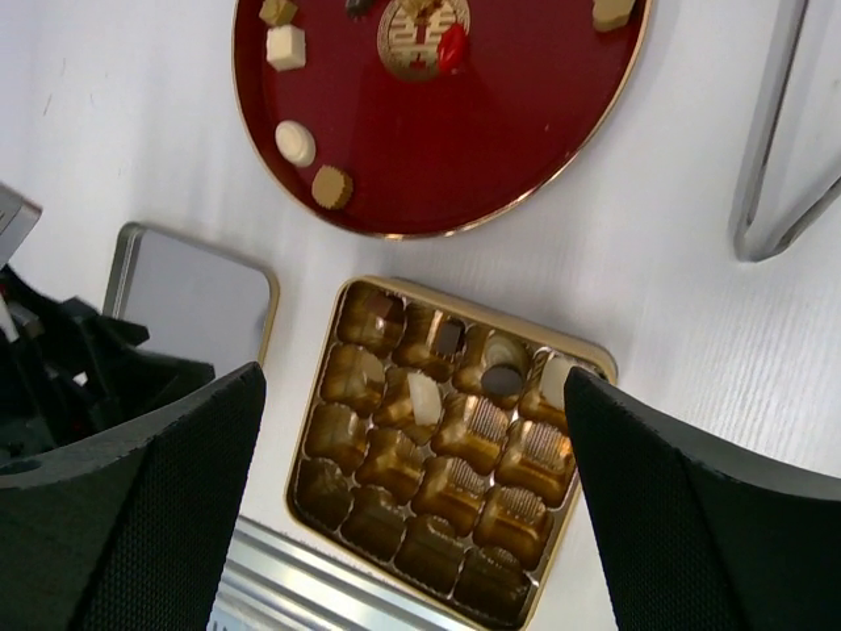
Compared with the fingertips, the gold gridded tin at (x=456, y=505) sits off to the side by 1 inch to the right.
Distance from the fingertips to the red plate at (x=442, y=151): 10 inches.
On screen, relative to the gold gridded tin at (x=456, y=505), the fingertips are higher.
